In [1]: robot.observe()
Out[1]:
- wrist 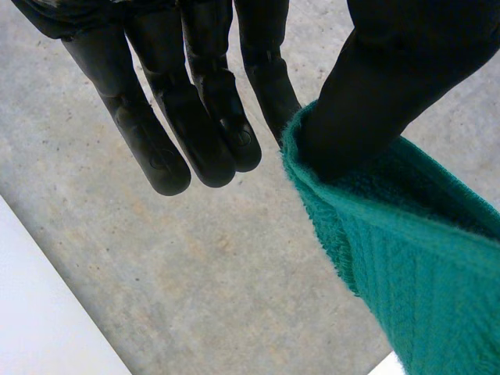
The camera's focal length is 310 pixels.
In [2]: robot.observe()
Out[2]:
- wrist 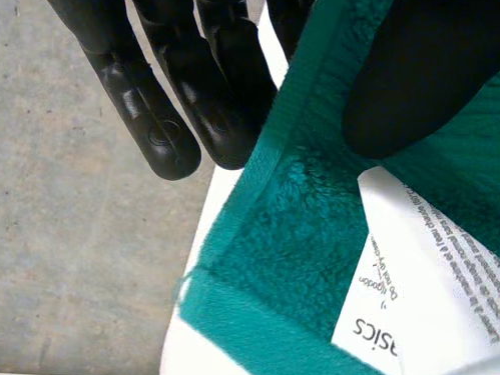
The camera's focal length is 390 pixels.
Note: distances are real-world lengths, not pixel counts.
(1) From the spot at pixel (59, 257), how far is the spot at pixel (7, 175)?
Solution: ~11.0 centimetres
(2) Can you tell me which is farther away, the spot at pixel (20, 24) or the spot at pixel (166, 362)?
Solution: the spot at pixel (166, 362)
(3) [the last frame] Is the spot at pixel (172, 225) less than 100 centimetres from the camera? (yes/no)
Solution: yes
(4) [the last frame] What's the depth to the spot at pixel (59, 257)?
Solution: ~48.0 centimetres
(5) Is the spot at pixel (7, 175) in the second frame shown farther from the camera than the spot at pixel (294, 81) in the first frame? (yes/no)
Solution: no
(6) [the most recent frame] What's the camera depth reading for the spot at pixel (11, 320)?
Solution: ~47.3 centimetres
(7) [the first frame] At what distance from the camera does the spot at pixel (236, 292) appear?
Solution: ~66.3 centimetres
